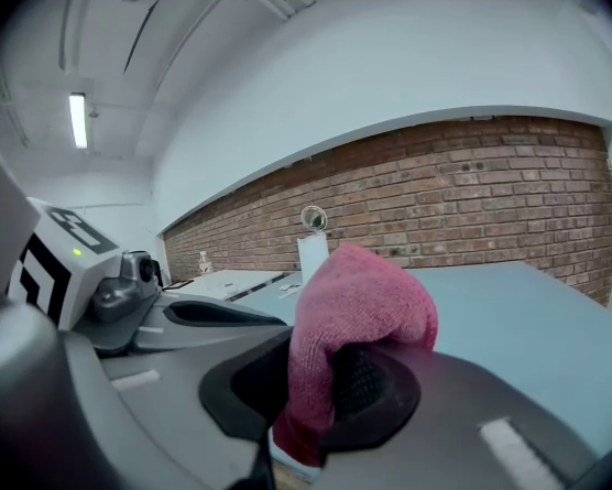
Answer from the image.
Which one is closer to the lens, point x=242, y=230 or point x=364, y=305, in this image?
point x=364, y=305
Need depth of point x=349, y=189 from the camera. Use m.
0.83m
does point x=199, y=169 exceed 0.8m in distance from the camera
yes
